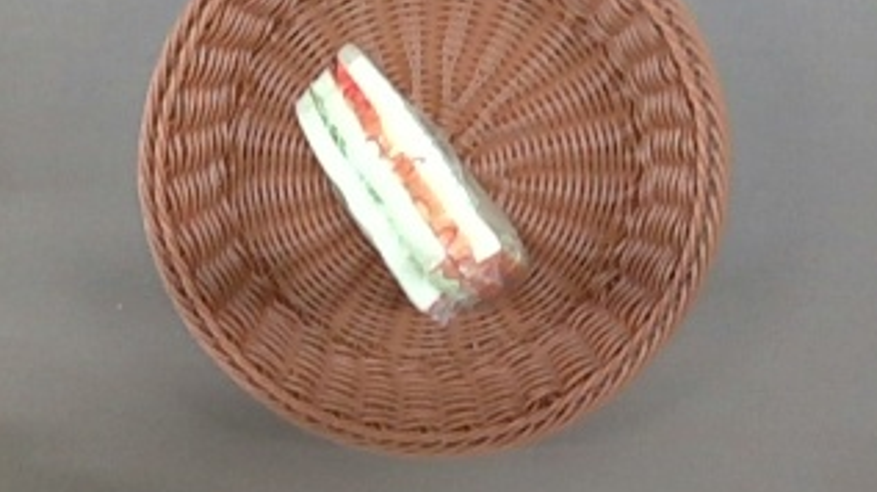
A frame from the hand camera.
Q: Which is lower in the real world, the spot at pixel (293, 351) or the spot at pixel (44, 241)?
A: The spot at pixel (44, 241)
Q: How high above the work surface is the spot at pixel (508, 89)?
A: About 1.7 cm
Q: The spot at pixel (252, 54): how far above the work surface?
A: About 1.8 cm
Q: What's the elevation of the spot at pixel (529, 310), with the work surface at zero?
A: About 1.5 cm
